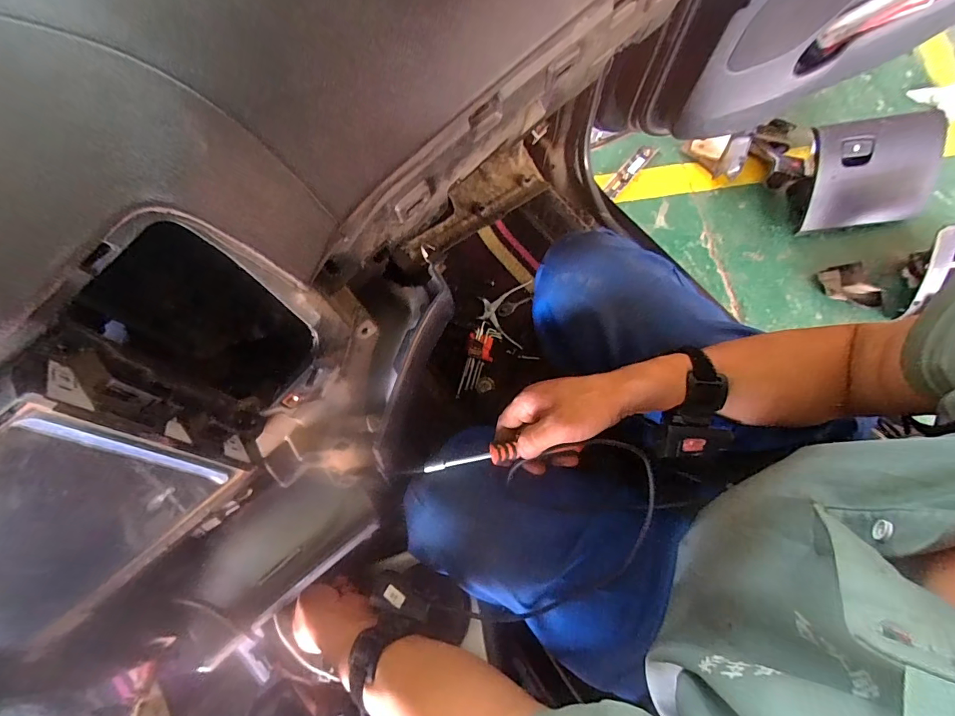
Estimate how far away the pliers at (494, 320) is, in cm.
93.5
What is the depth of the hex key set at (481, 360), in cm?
90.1
